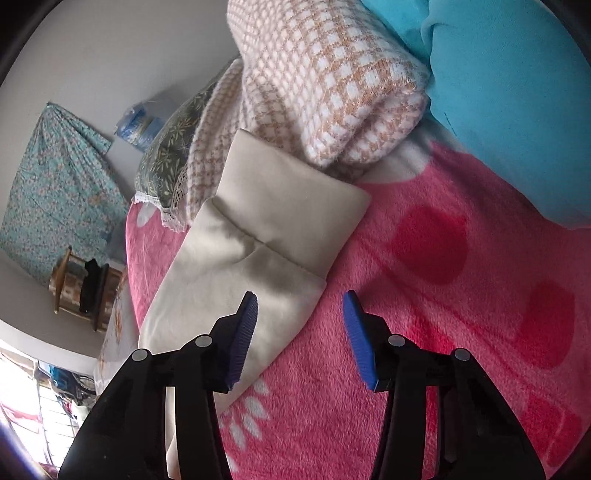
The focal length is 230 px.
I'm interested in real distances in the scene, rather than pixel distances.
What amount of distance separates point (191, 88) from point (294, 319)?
1.739 m

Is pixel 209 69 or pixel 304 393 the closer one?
pixel 304 393

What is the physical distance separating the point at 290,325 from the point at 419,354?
84mm

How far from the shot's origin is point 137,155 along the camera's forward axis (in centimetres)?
120.1

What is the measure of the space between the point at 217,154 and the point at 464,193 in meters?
0.232

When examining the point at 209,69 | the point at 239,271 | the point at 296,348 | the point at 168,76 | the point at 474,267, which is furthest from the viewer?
the point at 209,69

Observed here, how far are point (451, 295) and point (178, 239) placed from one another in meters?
0.285

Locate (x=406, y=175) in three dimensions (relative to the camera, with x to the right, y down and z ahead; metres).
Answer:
(0.073, -0.047, 0.141)

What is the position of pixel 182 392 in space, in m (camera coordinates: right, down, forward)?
(-0.036, 0.045, 0.050)

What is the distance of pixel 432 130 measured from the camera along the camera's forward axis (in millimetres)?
148

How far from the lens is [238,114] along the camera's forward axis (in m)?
0.221

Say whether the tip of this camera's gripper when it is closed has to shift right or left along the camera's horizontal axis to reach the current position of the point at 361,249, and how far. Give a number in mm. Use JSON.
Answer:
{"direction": "right", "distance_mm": 36}

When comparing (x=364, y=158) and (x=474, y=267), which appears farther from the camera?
(x=364, y=158)

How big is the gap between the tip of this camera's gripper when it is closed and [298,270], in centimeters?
2.4

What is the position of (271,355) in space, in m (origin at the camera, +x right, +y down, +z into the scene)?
(-0.020, 0.074, 0.134)

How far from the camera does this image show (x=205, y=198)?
215mm

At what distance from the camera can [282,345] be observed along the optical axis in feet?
0.439

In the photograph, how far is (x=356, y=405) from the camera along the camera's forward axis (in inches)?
3.81

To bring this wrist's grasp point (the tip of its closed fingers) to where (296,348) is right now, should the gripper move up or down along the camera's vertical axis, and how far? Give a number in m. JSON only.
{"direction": "down", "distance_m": 0.028}

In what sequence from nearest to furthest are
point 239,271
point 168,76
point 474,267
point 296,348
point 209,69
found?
point 474,267
point 296,348
point 239,271
point 168,76
point 209,69

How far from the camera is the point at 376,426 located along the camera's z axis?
0.281 ft

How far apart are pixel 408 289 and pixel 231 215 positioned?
132mm

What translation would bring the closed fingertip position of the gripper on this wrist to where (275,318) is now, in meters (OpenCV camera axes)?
(-0.018, 0.011, 0.006)

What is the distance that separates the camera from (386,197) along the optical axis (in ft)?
0.470

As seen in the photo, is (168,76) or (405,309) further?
(168,76)

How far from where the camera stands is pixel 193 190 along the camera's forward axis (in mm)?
215

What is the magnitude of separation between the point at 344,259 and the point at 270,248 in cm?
5.0
